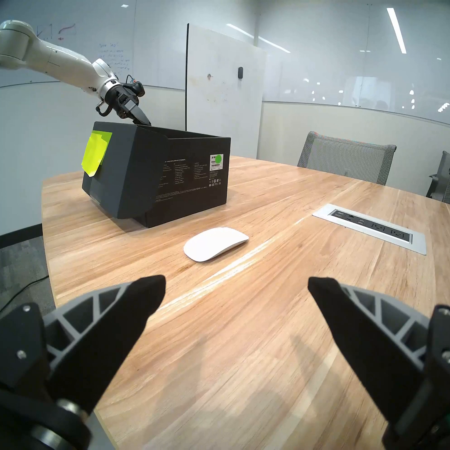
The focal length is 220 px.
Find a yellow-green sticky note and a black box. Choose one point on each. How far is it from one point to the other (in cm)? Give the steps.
Yellow-green sticky note: pixel (96, 146), depth ≈ 41.7 cm
Black box: pixel (157, 175), depth ≈ 37.6 cm
Gap across the image ≈ 16.2 cm
Depth gap = 41.7 - 37.6 = 4.1 cm
Distance = sqrt(gap across the image^2 + depth gap^2) = sqrt(16.2^2 + 4.1^2) = 16.7 cm
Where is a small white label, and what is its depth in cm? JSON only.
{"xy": [215, 163], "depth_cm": 47.1}
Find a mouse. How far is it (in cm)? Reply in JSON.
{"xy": [205, 246], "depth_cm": 33.0}
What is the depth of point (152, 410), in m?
0.139
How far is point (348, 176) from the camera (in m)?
1.033
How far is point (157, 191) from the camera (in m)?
0.388
